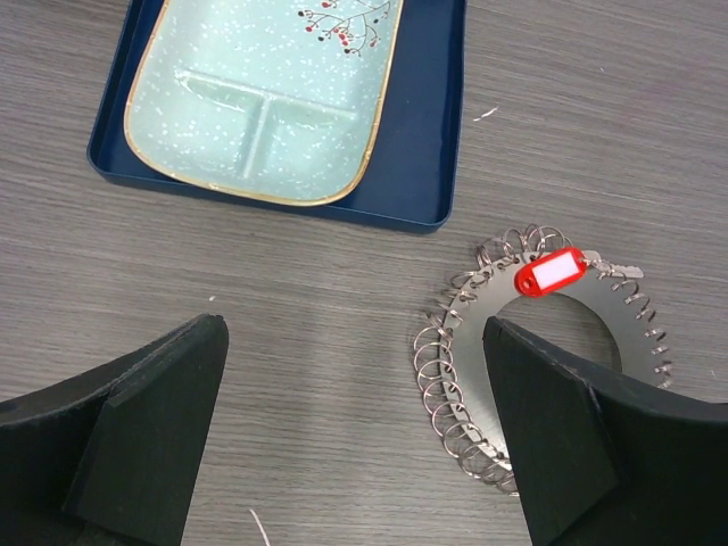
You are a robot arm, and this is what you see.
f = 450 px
The spot at (143, 330) is less than 20 inches from camera, true? Return JSON. -> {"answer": true}
Looking at this photo, is the spot at (604, 389) farther from the camera than the spot at (542, 107)? Return JSON. -> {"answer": false}
Find the distance between the spot at (552, 106) and the camera. Give it in inches. Return JSON. -> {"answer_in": 12.7}
Estimate the distance from the camera to the spot at (121, 524). Give it in inches. Return JSON. -> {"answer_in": 3.3}
what depth is the spot at (192, 132) at
Give it in inches. Return JSON. -> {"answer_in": 9.9}
